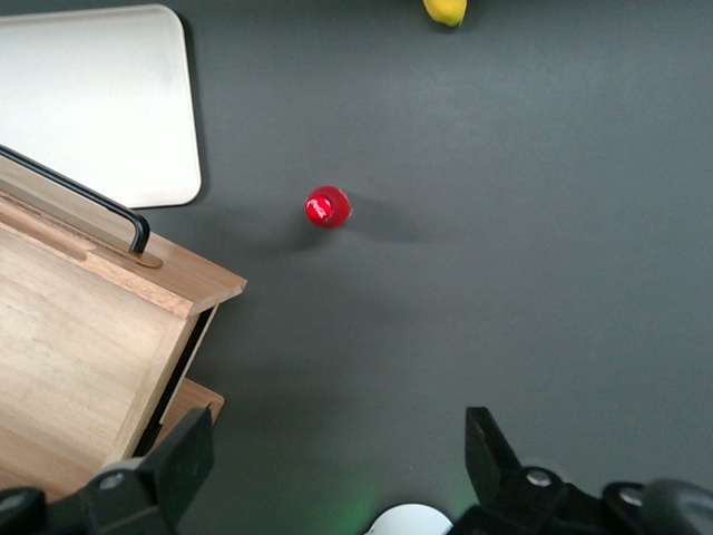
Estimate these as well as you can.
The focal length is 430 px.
> What's the length of the vector from the point at column 77, row 323 to the surface at column 387, row 371, in inches?
It comes to 16.4 inches.
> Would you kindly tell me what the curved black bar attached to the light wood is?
It is a handle.
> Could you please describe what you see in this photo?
The photo looks down on a grey surface with a small red object with a round top near the middle and part of something yellow at the top edge. On the left are a white tray-like object with rounded corners and a light wooden piece of furniture with a black handle. Black gripper parts show along the bottom edge, with part of a white rounded object between them.
> Depth estimate for the point at column 77, row 323, please. Measure in inches.
15.8 inches or so.
> What depth would a depth sensor at the camera report for the surface at column 309, row 348, in inches?
It's 25.9 inches away.
> How far do you reckon the surface at column 166, row 433 is from the surface at column 309, row 348, in inches?
Around 8.7 inches, point to point.
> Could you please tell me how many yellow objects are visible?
There is one yellow object visible.
